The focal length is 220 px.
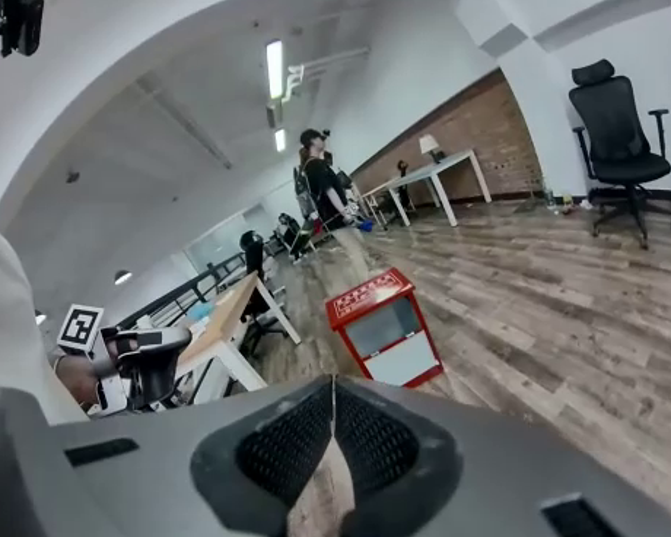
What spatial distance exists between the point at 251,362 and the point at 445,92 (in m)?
3.751

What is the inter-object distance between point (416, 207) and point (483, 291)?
342.1cm

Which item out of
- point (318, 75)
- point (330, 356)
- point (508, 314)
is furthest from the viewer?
point (318, 75)

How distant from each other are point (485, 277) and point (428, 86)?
2540 mm

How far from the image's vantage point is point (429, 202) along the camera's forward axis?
3.843 meters

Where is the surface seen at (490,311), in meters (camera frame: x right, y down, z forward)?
(0.901, 0.250, 1.114)

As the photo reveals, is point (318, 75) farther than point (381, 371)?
Yes

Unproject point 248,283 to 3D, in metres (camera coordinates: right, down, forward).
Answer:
(-0.566, 0.100, 1.379)

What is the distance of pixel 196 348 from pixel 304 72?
3.556 meters

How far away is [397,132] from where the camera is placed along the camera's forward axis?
3.343m

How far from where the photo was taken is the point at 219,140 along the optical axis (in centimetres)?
410.3

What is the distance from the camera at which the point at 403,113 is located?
2.933 metres

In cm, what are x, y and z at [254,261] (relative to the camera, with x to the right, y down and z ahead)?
(-76.5, -6.2, 200.8)

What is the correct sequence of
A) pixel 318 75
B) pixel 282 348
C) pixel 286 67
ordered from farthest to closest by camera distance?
pixel 318 75
pixel 286 67
pixel 282 348

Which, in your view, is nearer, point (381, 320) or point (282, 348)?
point (381, 320)

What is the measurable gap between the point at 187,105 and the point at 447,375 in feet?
14.584

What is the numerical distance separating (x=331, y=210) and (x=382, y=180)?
3.613 meters

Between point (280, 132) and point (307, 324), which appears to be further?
point (280, 132)

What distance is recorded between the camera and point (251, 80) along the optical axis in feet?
9.289

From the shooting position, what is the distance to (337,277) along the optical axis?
303.9cm

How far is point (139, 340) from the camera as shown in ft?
0.760

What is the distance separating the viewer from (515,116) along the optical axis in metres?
1.605

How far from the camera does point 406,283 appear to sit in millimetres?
839
